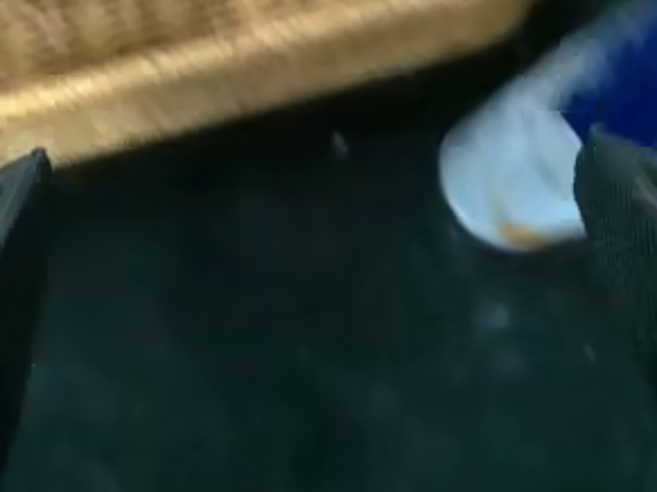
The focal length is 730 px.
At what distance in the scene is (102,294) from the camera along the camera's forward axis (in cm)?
26.0

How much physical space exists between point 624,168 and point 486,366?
7.15 inches

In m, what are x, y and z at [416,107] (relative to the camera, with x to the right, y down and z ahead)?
(0.035, -0.056, 0.294)

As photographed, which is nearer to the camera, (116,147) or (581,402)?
(116,147)

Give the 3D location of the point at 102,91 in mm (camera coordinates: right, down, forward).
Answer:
(-67, -46, 207)

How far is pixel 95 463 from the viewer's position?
25.2 centimetres

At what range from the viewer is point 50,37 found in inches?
10.38

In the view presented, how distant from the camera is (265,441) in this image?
0.264 metres

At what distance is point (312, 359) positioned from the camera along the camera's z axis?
0.272m

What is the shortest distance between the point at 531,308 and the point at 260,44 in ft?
0.489

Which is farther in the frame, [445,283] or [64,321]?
[445,283]

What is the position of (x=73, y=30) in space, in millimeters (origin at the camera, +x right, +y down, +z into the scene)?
(-98, -82, 266)

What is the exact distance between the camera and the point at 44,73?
26.2 centimetres

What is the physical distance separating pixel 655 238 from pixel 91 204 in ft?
0.689

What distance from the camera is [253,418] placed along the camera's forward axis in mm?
264

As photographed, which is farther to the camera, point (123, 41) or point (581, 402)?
point (581, 402)

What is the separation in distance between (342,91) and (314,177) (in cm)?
3.7

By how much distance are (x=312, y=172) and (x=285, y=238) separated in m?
0.028

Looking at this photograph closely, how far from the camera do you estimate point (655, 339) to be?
0.342ft

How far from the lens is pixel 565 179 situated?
0.208 m
